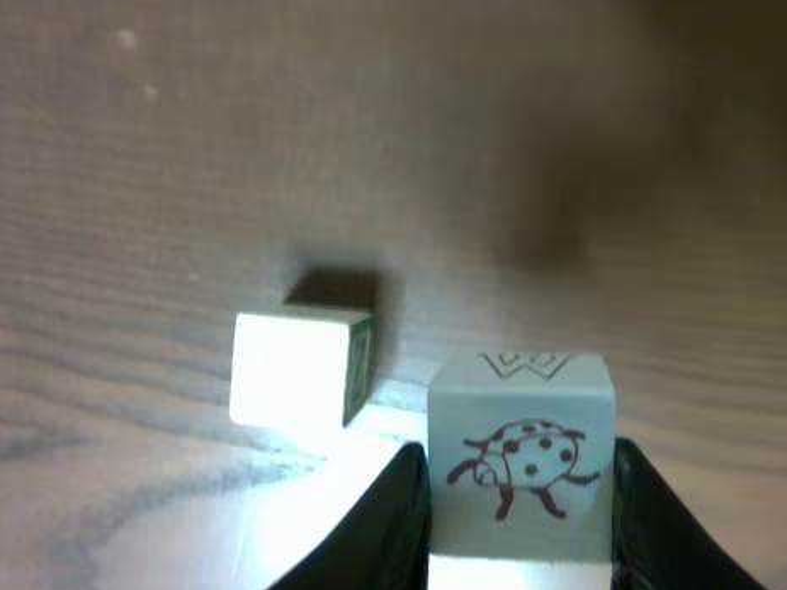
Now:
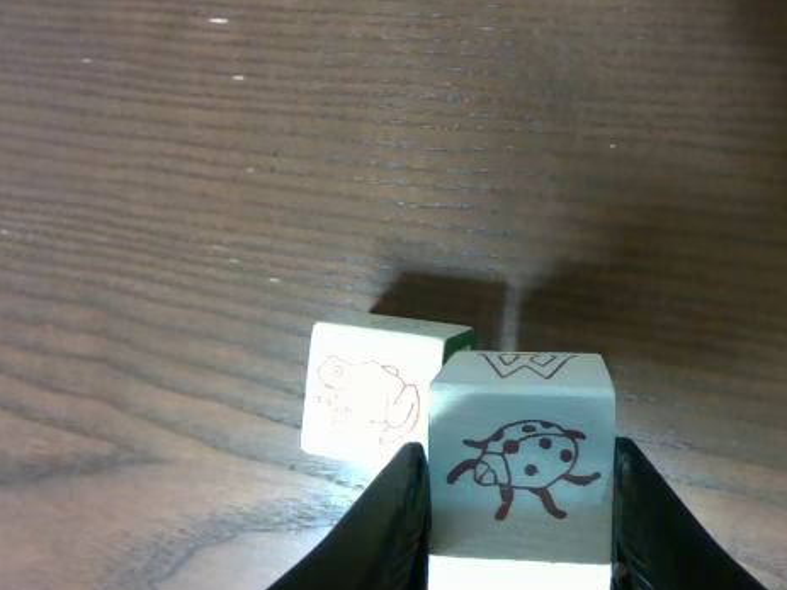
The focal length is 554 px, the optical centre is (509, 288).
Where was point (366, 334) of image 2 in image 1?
[284, 323]
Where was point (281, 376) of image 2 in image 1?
[204, 360]
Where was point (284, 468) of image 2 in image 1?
[209, 439]
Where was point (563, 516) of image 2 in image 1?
moved
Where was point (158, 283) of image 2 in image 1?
[77, 280]
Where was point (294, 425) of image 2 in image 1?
[219, 403]
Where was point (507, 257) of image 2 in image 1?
[401, 255]
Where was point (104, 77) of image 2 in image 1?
[7, 83]
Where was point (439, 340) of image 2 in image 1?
[345, 326]
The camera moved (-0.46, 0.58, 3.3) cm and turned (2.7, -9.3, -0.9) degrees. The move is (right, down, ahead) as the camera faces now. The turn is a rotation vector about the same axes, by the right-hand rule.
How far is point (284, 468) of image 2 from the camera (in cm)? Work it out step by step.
In image 1: (209, 439)
Lens distortion: small
With the camera's turn undone = (209, 439) rotated by (-2.7, 9.3, 0.9) degrees = (311, 452)
Disparity in x = 311 - 284 = 27 px
Pixels from centre = 311 - 509 = -198 px
Depth = (focal length * move right - pixels from centre * move ahead) / disparity = (554 * (-0.46) - (-198) * 3.3) / 27 = (-254.84 - (-653.4)) / 27 = 398.56 / 27 = 14.8 cm
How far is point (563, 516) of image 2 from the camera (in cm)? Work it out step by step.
In image 1: it moved, so can't triangulate
Estimated depth ≈ 8.8 cm
